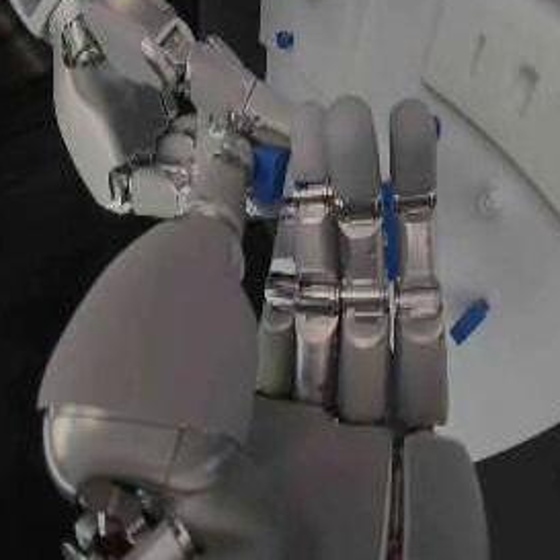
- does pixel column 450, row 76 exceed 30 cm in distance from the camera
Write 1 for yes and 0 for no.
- 0
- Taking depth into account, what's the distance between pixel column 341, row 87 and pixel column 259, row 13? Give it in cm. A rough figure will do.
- Around 19 cm, point to point.
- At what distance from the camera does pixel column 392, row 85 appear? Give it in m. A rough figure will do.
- 0.16 m, roughly.
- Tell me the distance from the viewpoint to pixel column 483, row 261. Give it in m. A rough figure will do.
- Maybe 0.15 m.
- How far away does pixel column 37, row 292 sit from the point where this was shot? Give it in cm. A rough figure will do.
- I'd estimate 67 cm.
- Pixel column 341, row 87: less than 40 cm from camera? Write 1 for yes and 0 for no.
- 1
